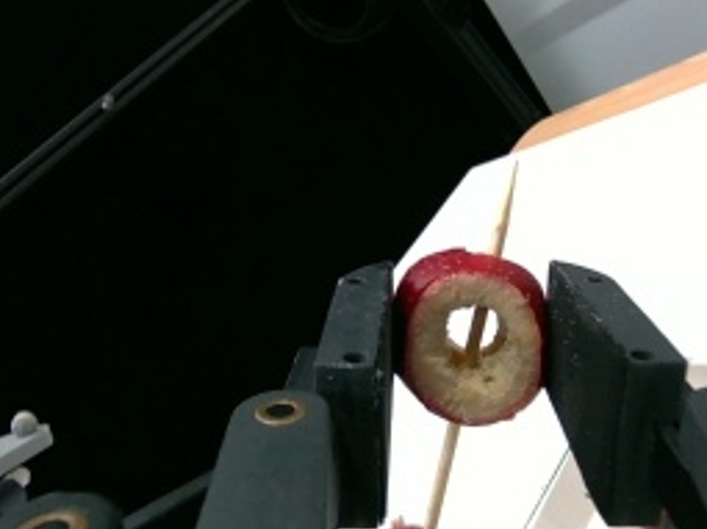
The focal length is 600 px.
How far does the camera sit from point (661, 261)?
0.915ft

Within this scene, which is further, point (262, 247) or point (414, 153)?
point (414, 153)

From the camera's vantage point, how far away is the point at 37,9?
130.5 centimetres

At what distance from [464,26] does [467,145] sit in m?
0.332

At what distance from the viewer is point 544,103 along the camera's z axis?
1.801 m

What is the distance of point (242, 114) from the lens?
4.894 ft

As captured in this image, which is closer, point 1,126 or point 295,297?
point 1,126

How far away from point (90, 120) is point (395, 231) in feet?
2.559

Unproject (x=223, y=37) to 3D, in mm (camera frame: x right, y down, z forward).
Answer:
(-303, -538, 1475)

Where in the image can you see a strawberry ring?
(469, 336)

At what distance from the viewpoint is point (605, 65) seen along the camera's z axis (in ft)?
5.610

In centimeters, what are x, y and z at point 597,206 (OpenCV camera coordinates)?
(15.5, -3.7, 36.8)

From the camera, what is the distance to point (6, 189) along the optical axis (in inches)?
49.47

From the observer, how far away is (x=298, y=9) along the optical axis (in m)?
1.552

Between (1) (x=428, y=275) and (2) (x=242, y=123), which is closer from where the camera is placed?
(1) (x=428, y=275)

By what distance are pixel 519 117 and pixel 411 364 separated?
1723mm

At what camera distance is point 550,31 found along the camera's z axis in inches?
69.33
